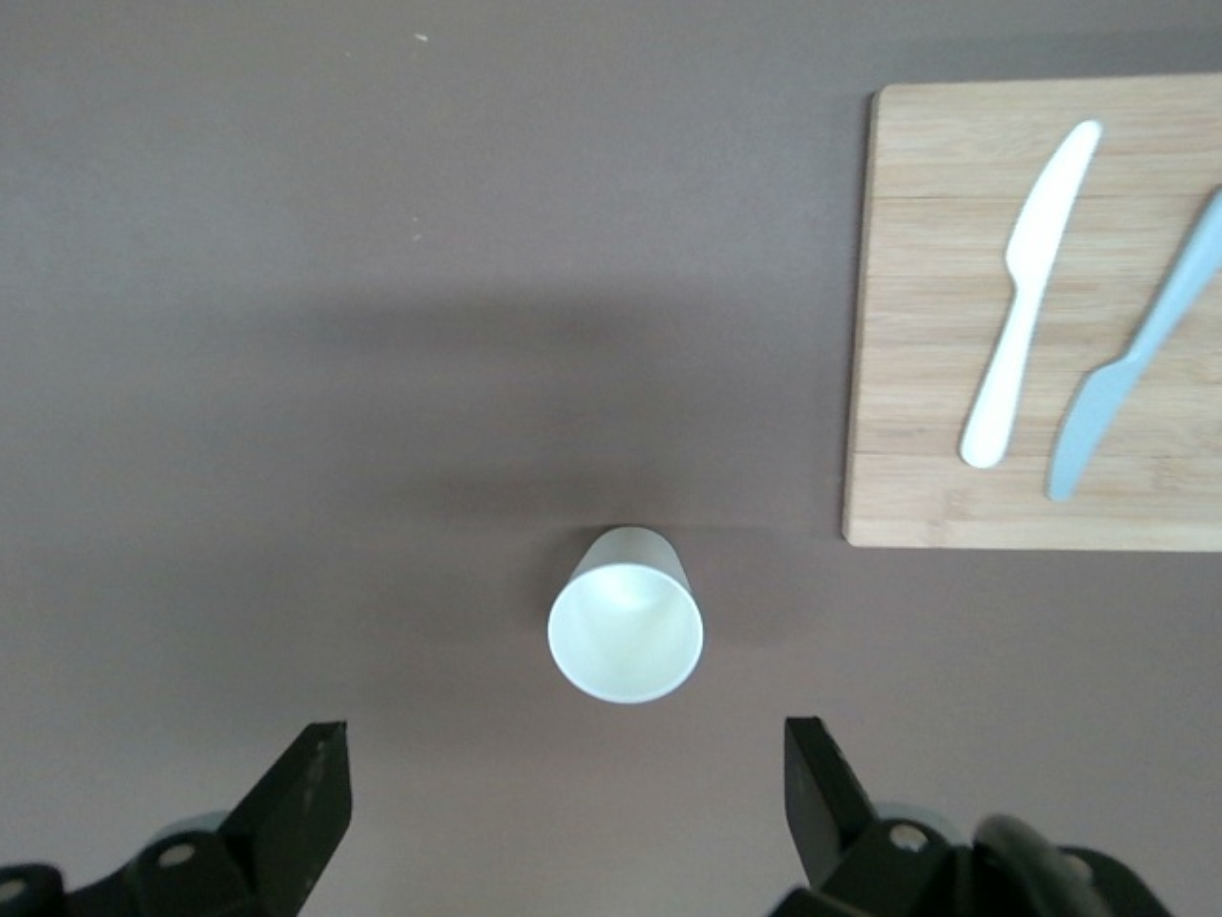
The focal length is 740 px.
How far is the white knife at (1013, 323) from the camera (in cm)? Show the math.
Physical size ≈ 17.0 cm
Edges: (971, 465), (1072, 130)
Size in the image = √((1072 - 971)² + (465 - 130)²) = 350 px
Depth = focal length × physical size / size in the image = 740 × 17.0 / 350 = 35.9 cm
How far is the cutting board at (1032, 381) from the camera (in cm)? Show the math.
Physical size ≈ 23.8 cm
Edges: (1032, 83), (1032, 547)
Size in the image = 547 - 83 = 464 px
Depth = focal length × physical size / size in the image = 740 × 23.8 / 464 = 38.0 cm
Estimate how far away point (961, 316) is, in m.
0.379
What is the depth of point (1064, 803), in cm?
46.6
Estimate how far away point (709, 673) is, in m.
0.460
